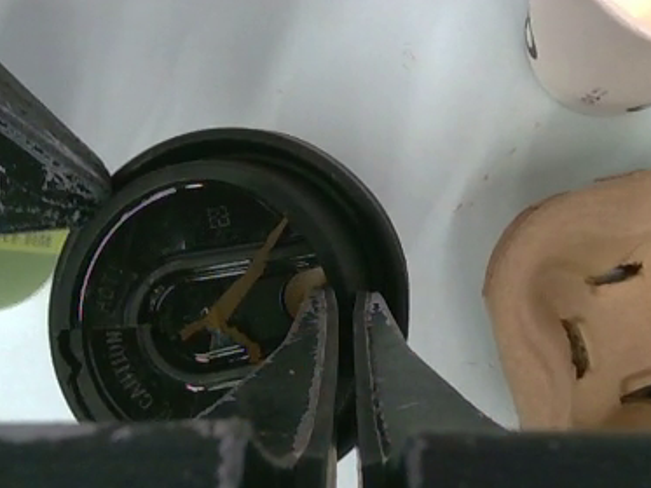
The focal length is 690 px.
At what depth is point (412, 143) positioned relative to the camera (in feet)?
0.89

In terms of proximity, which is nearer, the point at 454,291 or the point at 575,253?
the point at 575,253

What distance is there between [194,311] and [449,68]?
16.4 cm

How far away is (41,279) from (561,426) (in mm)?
194

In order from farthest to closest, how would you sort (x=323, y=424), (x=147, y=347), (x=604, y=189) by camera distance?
(x=604, y=189), (x=147, y=347), (x=323, y=424)

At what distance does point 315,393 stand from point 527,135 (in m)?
0.20

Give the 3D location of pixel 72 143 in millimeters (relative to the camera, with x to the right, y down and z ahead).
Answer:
(-55, -22, 151)

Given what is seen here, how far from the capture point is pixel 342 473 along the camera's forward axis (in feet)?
0.33

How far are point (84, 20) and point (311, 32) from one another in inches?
3.85

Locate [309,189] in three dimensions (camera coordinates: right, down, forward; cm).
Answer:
(-0.3, -1.3, 15.9)

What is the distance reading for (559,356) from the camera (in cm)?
21.1

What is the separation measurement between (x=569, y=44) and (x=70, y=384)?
0.554ft

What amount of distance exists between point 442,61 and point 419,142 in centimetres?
3.4

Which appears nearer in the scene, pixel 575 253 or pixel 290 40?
pixel 575 253

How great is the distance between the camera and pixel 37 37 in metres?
0.29

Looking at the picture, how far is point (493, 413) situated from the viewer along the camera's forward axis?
262mm

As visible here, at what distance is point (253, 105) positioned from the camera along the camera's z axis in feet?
0.92

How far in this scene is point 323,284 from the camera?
152 millimetres

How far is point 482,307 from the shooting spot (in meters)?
0.27

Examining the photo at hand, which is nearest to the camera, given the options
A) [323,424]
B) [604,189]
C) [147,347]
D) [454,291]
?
[323,424]

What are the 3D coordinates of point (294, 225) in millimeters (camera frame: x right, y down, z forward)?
(-7, -4, 151)

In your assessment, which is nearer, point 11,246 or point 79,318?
point 79,318

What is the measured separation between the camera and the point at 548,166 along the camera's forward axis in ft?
0.87
